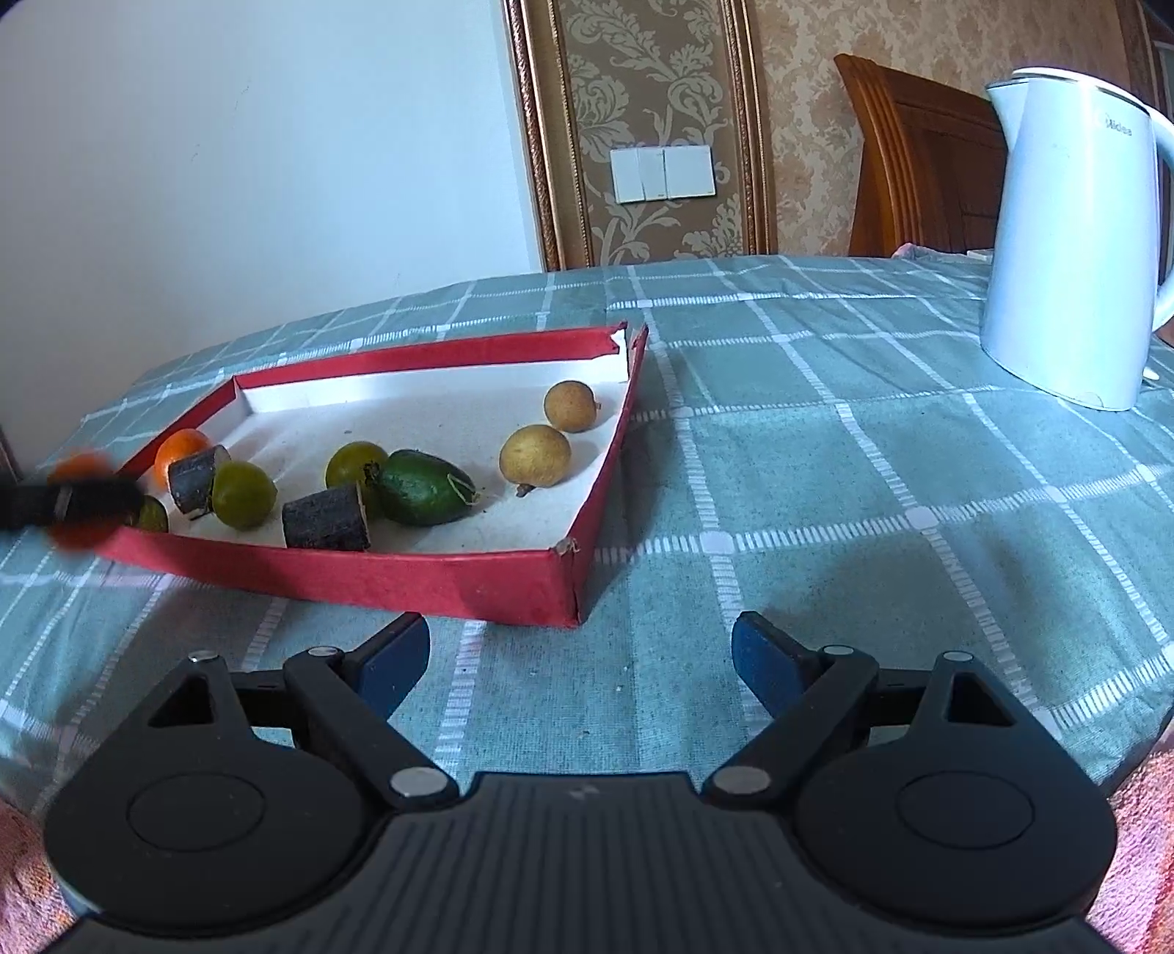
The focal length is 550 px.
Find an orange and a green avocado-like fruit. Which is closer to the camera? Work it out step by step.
Orange: pixel (185, 442), depth ≈ 26.8 cm
Green avocado-like fruit: pixel (422, 488), depth ≈ 21.5 cm
Compare the depths: 21.5 < 26.8
Closer: green avocado-like fruit
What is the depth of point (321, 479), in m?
0.271
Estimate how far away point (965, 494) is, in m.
0.200
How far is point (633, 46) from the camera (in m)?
0.629
